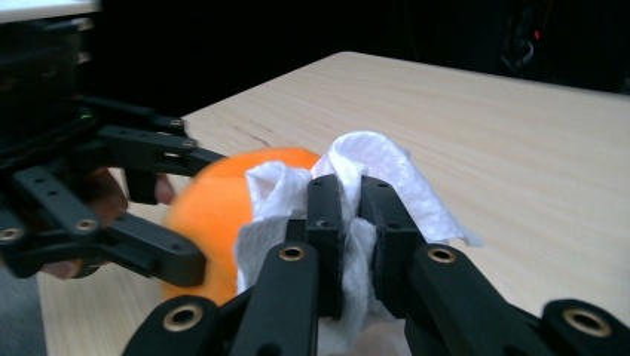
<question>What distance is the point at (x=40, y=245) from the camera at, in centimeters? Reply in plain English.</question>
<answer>Looking through the camera, the point at (x=40, y=245) is about 12.0 centimeters away.</answer>
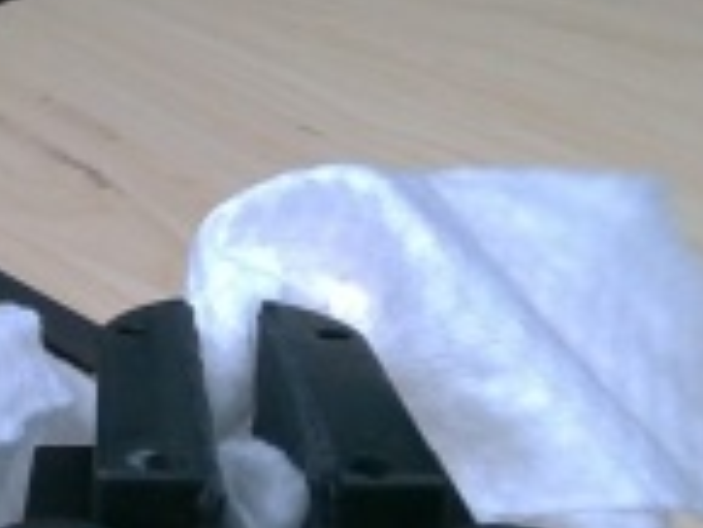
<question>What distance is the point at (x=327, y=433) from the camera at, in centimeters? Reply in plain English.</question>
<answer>Looking through the camera, the point at (x=327, y=433) is about 8.3 centimeters away.</answer>
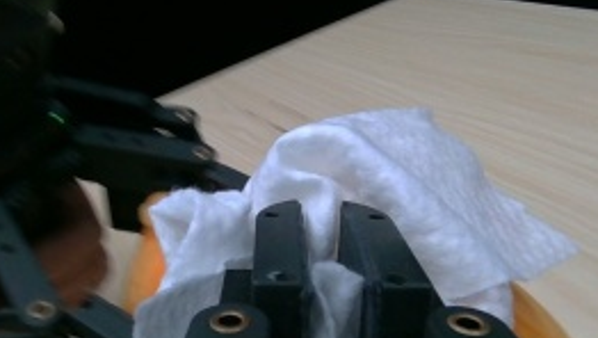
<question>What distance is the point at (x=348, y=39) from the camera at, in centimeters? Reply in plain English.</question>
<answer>Looking through the camera, the point at (x=348, y=39) is about 57.6 centimeters away.</answer>
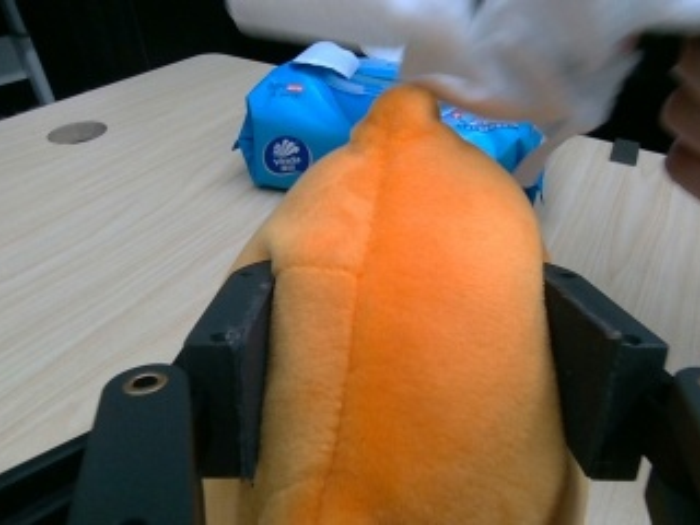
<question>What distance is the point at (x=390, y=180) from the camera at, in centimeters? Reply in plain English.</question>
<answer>Looking through the camera, the point at (x=390, y=180) is about 9.7 centimeters away.</answer>
